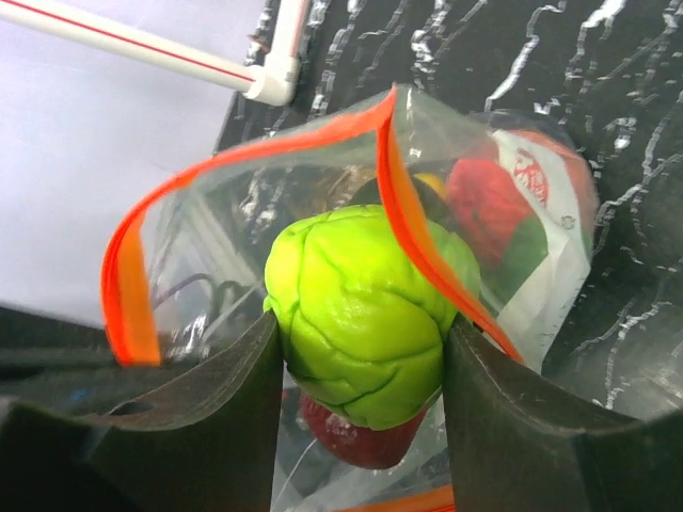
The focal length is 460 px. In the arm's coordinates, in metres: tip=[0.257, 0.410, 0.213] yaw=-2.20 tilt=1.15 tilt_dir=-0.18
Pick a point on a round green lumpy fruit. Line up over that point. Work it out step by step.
Round green lumpy fruit: at (362, 312)
Spot straight below the gripper: (581, 310)
Offset right in the picture: about 0.019 m (measured in the arm's xy plane; from this camera angle, the point appears left of the landing spot)
Offset up in the picture: about 0.003 m
Picture right, in the arm's axes = (cos(yaw), sin(yaw)) = (cos(-2.20), sin(-2.20)) = (-0.589, -0.808)
Picture up, in the arm's axes = (-sin(yaw), cos(yaw)) = (0.808, -0.589)
Move = offset right * picture right + offset up * picture up = 0.019 * (-0.589, -0.808) + 0.003 * (0.808, -0.589) = (-0.009, -0.017) m
Target = tip + move = (0.257, 0.410) + (-0.009, -0.017) = (0.248, 0.393) m
Length of the move = sqrt((-0.009)^2 + (-0.017)^2) = 0.019 m
Lined up already (within 0.02 m)? 0.019 < 0.02, so yes
